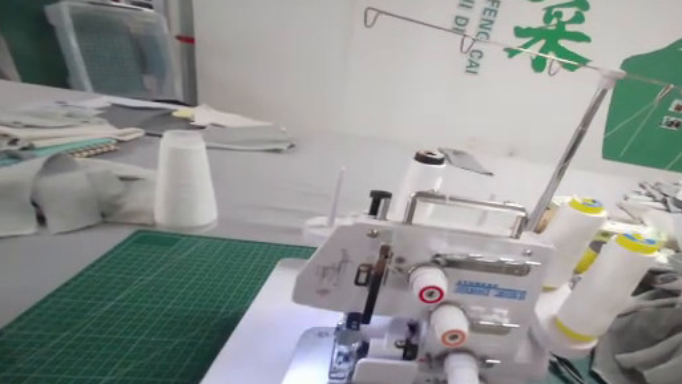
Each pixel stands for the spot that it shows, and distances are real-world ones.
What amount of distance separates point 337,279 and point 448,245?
76 millimetres

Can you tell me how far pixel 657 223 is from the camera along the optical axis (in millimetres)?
752

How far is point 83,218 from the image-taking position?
2.249 ft

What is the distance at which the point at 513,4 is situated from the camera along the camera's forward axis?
2.54 m

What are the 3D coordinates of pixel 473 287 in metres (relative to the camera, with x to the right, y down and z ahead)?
(0.089, 0.086, 0.263)

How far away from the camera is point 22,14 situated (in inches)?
95.51

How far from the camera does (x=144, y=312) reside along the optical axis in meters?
0.50

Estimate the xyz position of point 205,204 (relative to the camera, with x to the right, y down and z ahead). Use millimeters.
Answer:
(-179, 25, 669)

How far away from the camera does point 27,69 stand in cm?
265.4

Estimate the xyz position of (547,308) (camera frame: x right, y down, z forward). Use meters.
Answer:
(0.165, 0.126, 0.299)

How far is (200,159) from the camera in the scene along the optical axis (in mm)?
624

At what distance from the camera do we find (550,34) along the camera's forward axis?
2.57 m

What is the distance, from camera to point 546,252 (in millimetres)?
250
